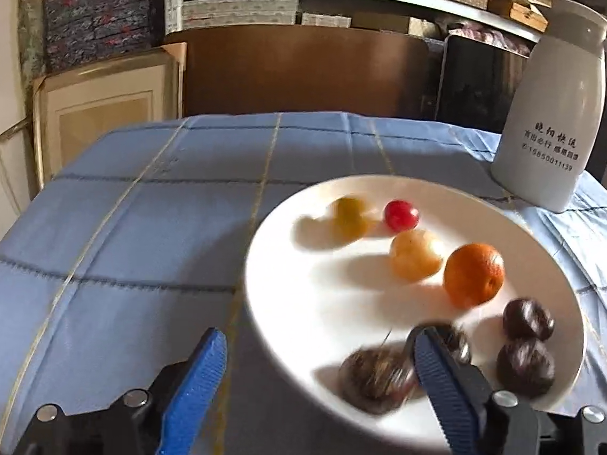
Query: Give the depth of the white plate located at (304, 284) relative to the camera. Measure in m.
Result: 0.234
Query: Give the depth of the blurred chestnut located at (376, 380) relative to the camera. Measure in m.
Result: 0.152
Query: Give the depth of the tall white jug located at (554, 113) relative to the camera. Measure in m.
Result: 0.311
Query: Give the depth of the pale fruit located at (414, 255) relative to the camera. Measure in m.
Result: 0.235
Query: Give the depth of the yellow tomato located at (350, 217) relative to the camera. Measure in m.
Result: 0.269
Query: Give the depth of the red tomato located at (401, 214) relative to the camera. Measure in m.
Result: 0.280
